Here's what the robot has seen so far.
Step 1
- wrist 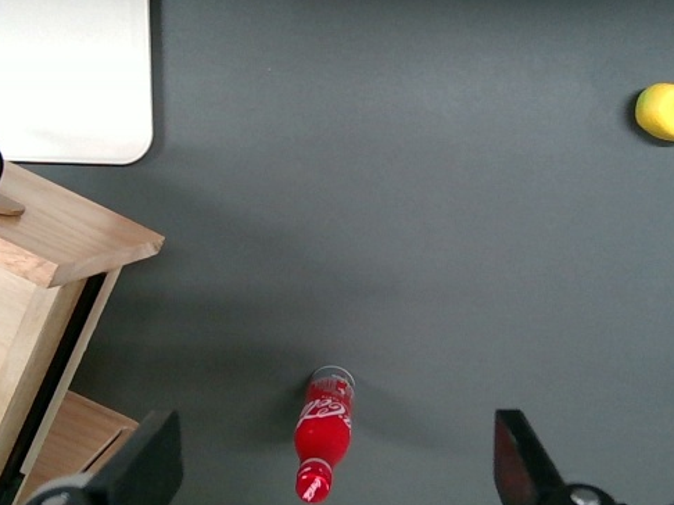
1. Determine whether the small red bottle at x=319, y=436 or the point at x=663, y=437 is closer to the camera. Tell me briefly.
Closer: the small red bottle at x=319, y=436
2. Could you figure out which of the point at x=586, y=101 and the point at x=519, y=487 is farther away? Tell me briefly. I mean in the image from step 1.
I think the point at x=586, y=101.
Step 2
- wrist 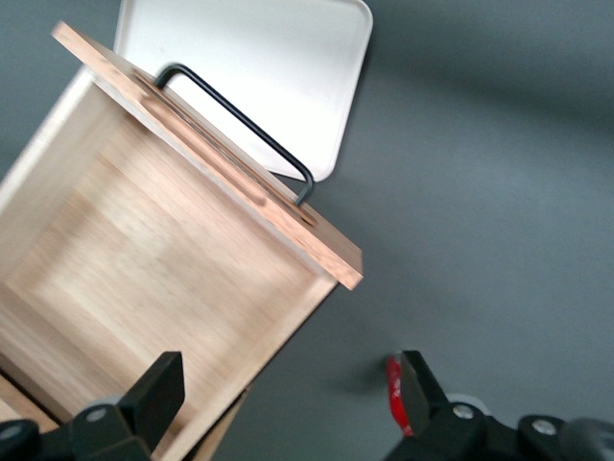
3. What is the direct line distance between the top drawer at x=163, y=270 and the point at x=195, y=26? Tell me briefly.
It's about 39.7 cm.
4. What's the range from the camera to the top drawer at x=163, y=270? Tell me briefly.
About 39.8 cm from the camera.
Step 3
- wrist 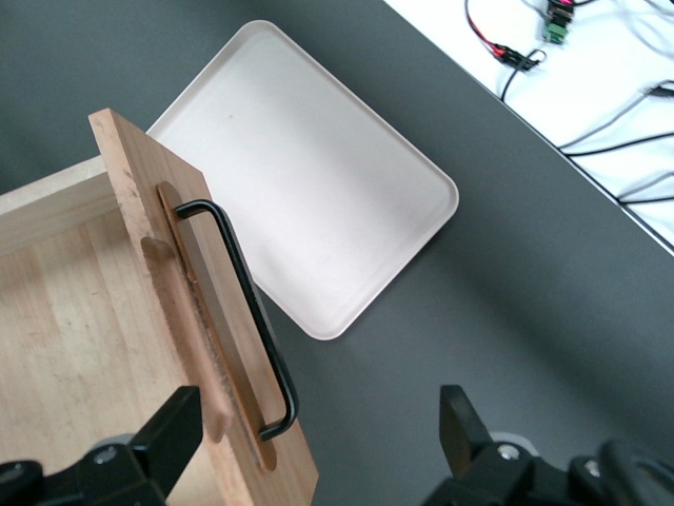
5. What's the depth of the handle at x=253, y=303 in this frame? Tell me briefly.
That's 26.5 cm.
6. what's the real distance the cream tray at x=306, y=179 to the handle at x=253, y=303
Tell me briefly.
roughly 30.7 cm
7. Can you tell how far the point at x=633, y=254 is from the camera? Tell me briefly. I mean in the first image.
About 56.5 cm from the camera.
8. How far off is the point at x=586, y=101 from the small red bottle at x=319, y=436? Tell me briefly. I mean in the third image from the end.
My estimate is 42.7 cm.
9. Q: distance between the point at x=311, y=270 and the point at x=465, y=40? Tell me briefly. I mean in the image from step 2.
My estimate is 41.0 cm.
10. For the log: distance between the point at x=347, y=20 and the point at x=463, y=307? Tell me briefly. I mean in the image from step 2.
approx 46.6 cm
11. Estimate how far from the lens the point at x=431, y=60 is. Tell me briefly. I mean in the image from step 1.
Approximately 54.3 cm.
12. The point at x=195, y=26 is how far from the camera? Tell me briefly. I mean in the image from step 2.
Maybe 56.7 cm.
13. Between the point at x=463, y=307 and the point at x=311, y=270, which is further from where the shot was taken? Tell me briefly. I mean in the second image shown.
It's the point at x=463, y=307.
